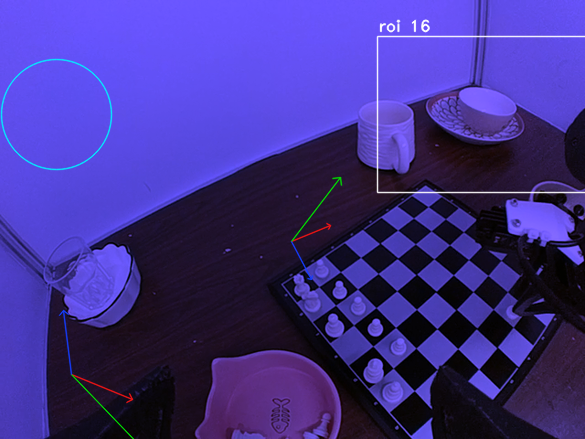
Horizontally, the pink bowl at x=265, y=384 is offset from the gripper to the left.
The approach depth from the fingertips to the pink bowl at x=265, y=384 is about 13.3 centimetres.
